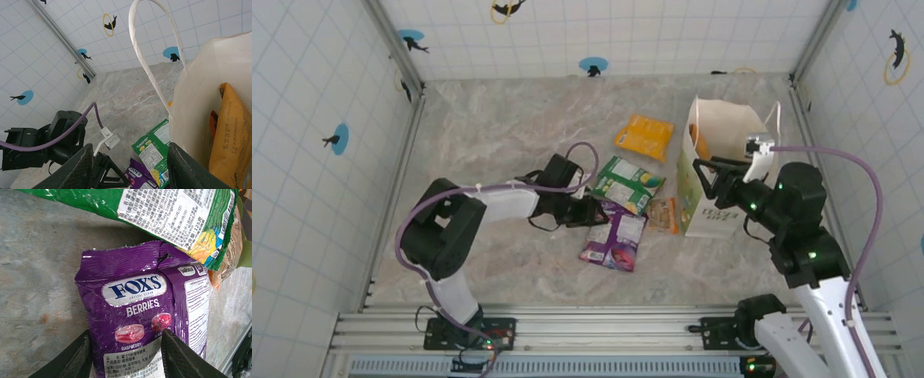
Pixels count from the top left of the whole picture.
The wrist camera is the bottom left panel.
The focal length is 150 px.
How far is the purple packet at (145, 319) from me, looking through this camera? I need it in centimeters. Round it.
9 cm.

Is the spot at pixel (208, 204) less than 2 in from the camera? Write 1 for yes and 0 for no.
0

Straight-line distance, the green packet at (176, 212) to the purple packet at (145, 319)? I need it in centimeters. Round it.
6 cm.

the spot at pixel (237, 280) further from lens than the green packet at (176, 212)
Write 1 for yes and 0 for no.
1

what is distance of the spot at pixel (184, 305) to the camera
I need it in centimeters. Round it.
11 cm.

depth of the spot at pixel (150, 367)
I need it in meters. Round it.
0.09 m.

